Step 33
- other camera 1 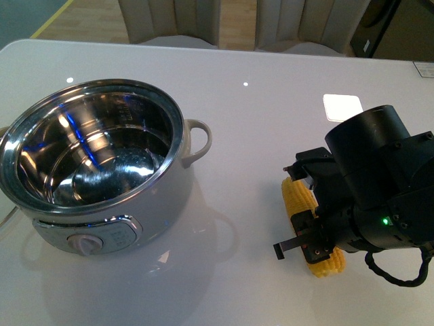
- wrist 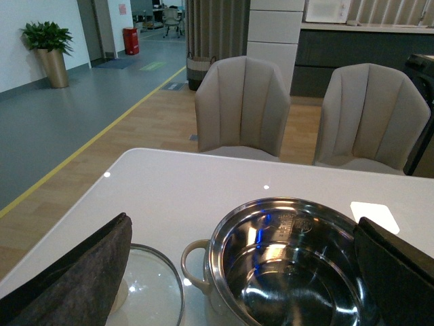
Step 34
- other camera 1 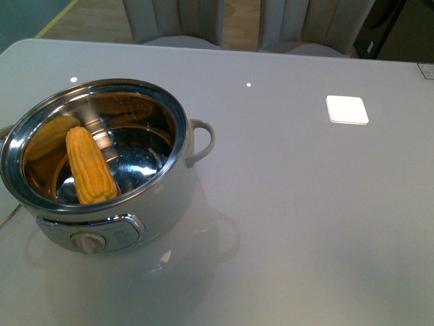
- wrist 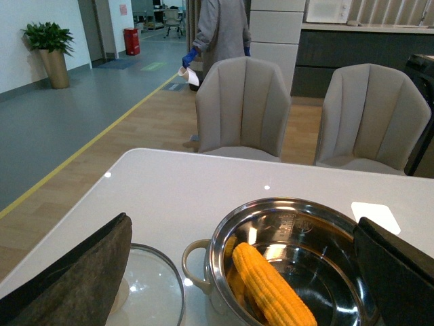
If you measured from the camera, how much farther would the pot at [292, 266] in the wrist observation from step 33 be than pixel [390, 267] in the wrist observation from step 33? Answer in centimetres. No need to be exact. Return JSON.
{"estimate_cm": 35}
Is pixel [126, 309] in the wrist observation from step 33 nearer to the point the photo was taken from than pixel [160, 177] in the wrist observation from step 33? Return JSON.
{"estimate": true}
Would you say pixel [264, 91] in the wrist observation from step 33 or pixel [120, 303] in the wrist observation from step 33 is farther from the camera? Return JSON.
{"estimate": "pixel [264, 91] in the wrist observation from step 33"}
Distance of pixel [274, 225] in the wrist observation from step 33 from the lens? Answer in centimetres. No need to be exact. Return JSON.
{"estimate_cm": 43}
